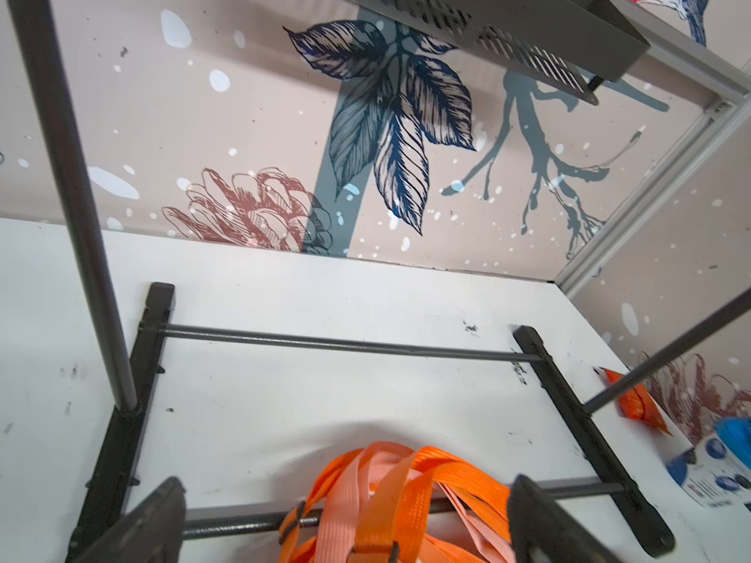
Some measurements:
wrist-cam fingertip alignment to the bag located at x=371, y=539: Right 1 inch, then down 5 inches
